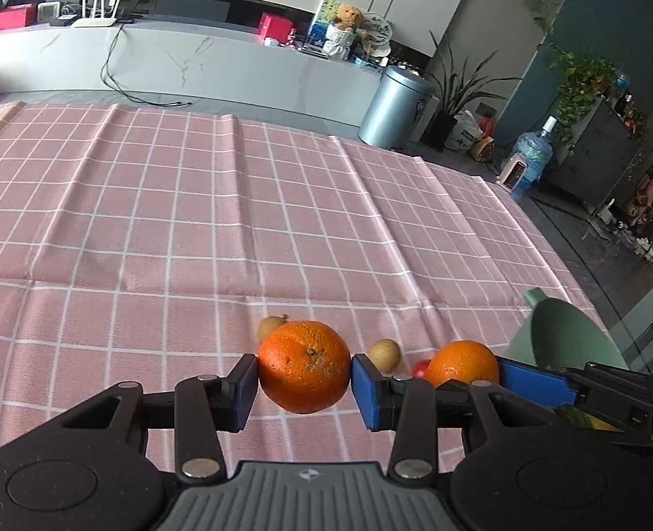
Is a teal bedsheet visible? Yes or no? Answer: no
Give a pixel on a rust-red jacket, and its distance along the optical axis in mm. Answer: I'd need a view that shows the rust-red jacket, and this one doesn't.
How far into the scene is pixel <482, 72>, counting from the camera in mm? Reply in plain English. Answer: The distance from the camera to pixel <482, 72> is 1949 mm.
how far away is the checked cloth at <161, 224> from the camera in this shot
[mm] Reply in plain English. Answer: From the viewpoint of this photo, the checked cloth at <161, 224> is 301 mm away.
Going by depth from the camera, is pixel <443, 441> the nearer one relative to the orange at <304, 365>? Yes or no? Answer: no
